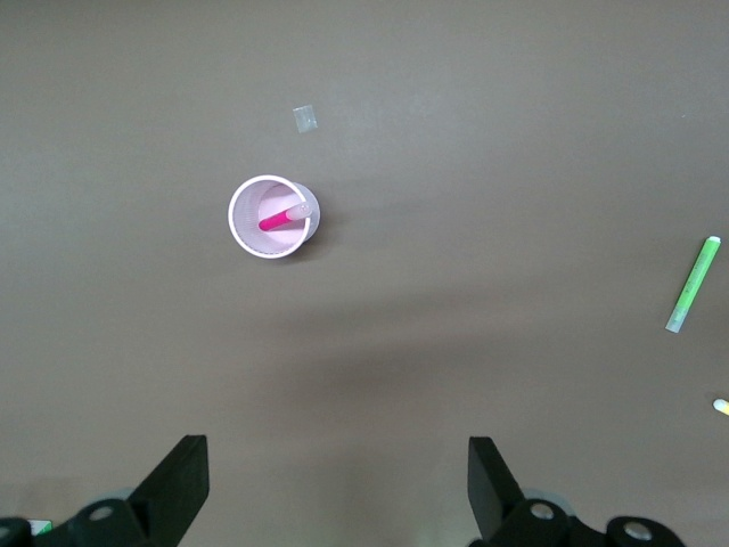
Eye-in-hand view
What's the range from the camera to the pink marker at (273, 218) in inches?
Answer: 21.1
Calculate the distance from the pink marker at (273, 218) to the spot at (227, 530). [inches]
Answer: 19.1
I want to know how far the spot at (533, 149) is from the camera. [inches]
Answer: 21.7
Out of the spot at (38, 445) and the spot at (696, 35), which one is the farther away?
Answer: spot at (38, 445)
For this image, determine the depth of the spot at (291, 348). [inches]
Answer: 24.0
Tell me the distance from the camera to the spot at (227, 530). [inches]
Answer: 26.2
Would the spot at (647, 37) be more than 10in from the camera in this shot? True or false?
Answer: True.
